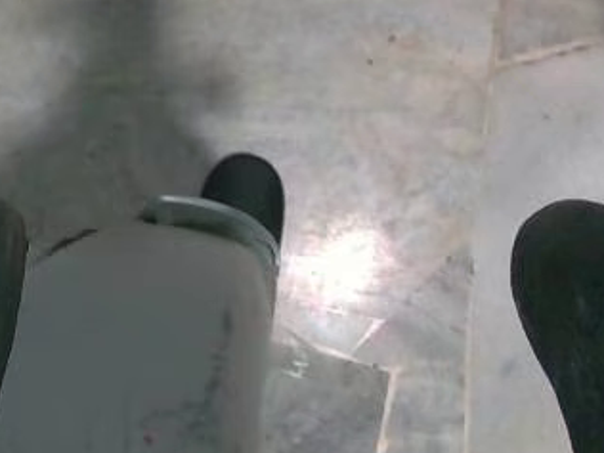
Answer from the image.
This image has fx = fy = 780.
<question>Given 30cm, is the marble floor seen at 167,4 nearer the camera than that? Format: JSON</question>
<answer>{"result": false}</answer>
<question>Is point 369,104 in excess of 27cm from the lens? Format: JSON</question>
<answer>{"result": true}</answer>
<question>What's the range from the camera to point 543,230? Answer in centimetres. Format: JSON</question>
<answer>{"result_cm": 10.2}</answer>
